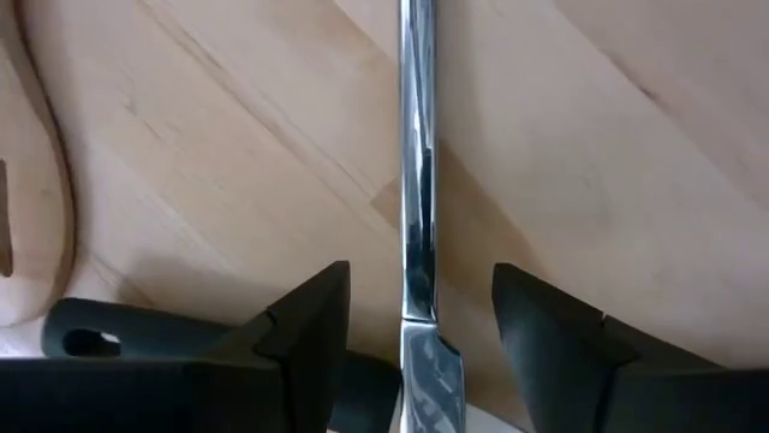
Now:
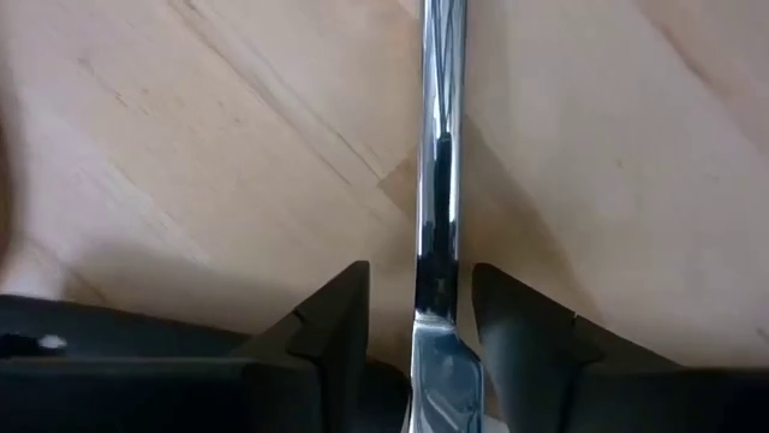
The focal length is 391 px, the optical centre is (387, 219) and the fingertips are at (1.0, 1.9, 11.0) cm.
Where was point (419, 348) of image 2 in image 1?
[407, 344]
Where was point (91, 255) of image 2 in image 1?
[139, 265]
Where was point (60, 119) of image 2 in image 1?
[114, 155]
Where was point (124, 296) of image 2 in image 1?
[167, 300]
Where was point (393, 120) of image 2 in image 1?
[380, 148]
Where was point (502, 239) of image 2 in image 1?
[482, 249]
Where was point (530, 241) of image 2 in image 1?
[507, 250]
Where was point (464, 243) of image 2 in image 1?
[448, 254]
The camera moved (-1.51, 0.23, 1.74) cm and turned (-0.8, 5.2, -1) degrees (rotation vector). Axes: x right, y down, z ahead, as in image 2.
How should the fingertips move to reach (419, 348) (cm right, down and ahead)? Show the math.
Same point in image 1: (407, 344)
Lens distortion: small
Without the rotation = (407, 344) rotated by (0.8, -5.2, 1) degrees = (369, 338)
Disparity in x = 369 - 419 = -50 px
Pixels from centre = 369 - 387 = -18 px
Depth = (focal length × move right - pixels from centre × move ahead) / disparity = (391 × (-1.51) - (-18) × 1.74) / (-50) = (-590.41 - (-31.32)) / (-50) = -559.09 / (-50) = 11.2 cm
Right of the camera = (x - centre x) × depth / focal length = (419 - 387) × 11.2 / 391 = 0.9 cm
Down from the camera = (y - centre y) × depth / focal length = (348 - 219) × 11.2 / 391 = 3.7 cm
Offset = (right, down, depth) - fingertips = (0.9, 3.7, 11.2) - (1.0, 1.9, 11.0) = (-0.1, 1.8, 0.2) cm
Between the fingers? maybe
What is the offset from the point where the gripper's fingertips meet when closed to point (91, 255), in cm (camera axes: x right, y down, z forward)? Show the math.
Same point in image 1: (139, 265)
Lens distortion: small
Without the rotation = (139, 265) rotated by (0.8, -5.2, 1) degrees = (86, 257)
Disparity in x = 86 - 91 = -5 px, too small to triangulate
Depth by eye ≈ 11.9 cm
Right of the camera = (x - centre x) × depth / focal length = (91 - 387) × 11.9 / 391 = -9.0 cm
Down from the camera = (y - centre y) × depth / focal length = (255 - 219) × 11.9 / 391 = 1.1 cm
Offset = (right, down, depth) - fingertips = (-9.0, 1.1, 11.9) - (1.0, 1.9, 11.0) = (-10.0, -0.8, 0.9) cm
Between the fingers? no
